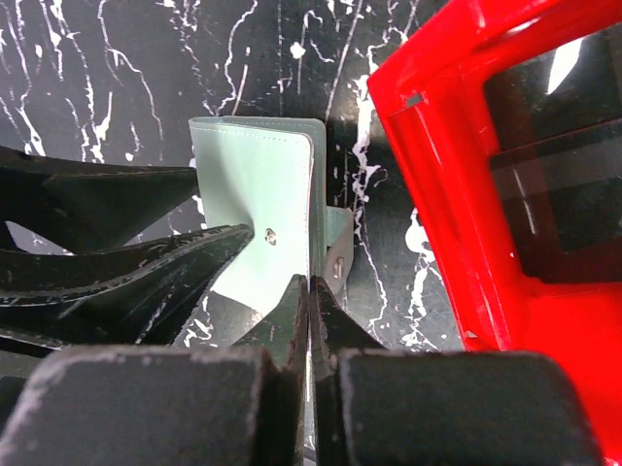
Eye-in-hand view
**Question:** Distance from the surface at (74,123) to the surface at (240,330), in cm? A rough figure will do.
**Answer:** Approximately 18 centimeters.

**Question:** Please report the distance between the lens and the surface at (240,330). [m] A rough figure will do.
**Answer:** Approximately 0.26 meters.

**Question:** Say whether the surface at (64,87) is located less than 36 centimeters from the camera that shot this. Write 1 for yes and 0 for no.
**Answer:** 1

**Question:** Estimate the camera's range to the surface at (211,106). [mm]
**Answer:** Approximately 200 millimeters.

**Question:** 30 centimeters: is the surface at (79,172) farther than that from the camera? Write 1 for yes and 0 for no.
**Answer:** 0

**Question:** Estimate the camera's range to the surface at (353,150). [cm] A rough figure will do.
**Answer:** Approximately 17 centimeters.

